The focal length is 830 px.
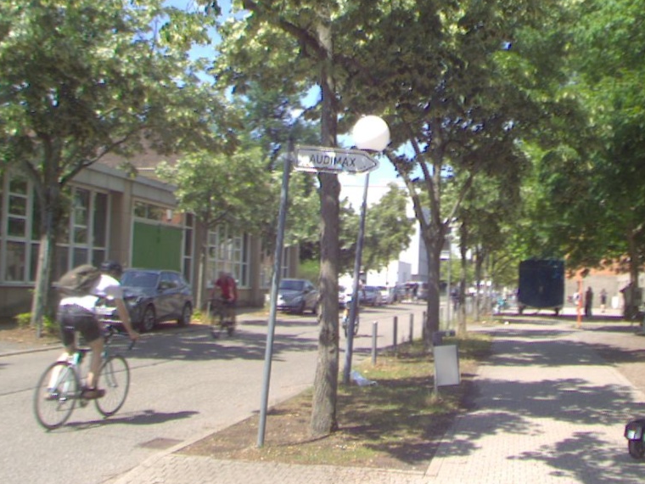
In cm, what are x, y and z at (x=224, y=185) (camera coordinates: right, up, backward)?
(-319, 178, -2743)

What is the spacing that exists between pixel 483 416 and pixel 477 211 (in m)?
15.8

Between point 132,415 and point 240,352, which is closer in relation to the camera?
point 132,415

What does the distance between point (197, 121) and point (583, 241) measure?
1291 inches

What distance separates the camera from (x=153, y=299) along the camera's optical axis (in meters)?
22.7

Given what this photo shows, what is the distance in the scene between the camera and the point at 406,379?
13.3 m

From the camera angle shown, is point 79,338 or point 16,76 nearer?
point 79,338

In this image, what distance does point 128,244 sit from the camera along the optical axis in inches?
1153

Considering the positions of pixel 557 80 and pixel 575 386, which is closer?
pixel 575 386

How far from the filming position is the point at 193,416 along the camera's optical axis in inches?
392

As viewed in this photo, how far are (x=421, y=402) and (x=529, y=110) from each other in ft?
22.9

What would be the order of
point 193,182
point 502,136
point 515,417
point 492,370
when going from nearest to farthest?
point 515,417 < point 492,370 < point 502,136 < point 193,182

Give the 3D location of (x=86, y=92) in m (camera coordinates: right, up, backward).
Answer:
(-4.30, 2.65, -15.55)

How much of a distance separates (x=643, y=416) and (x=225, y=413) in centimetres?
506

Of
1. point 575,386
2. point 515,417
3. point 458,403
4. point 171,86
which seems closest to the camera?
point 515,417

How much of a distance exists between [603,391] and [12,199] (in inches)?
680

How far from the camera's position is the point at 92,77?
14.8 meters

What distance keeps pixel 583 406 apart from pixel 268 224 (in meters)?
26.7

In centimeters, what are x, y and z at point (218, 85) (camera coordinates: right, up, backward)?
(-212, 311, -1738)

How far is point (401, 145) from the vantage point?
1990 centimetres

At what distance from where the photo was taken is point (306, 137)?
7076cm

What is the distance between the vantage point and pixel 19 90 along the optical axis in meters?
16.1

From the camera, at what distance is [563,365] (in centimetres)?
1647
